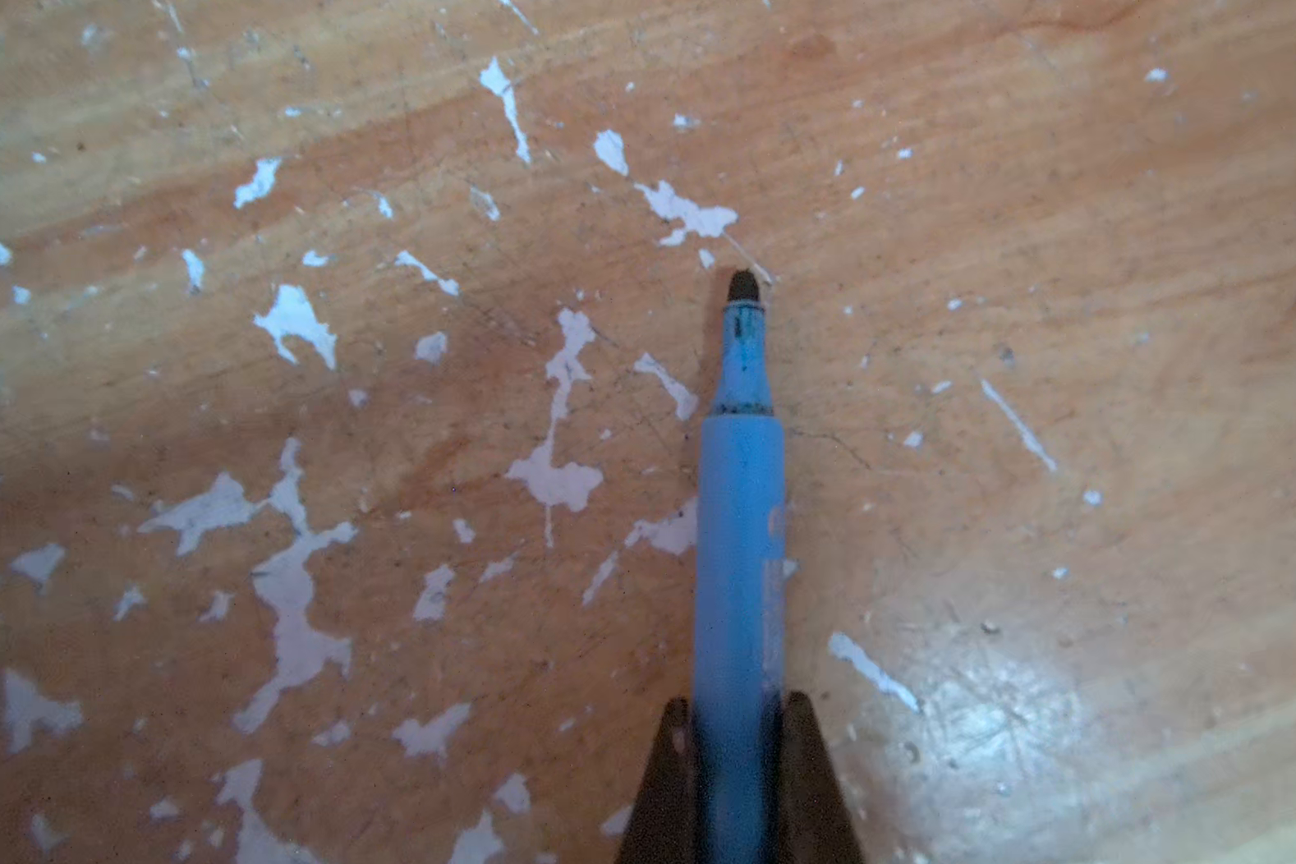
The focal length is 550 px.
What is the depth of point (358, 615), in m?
0.103
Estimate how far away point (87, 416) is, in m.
0.108
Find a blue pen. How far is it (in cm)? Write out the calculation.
Pixel: (739, 614)
Opposite edges: (695, 597), (782, 597)
Apparent size = 782 - 695 = 87 px
Real size ~ 1.4 cm
Depth = focal length * real size / apparent size = 550 * 1.4 / 87 = 8.9 cm
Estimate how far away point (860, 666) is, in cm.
10.1
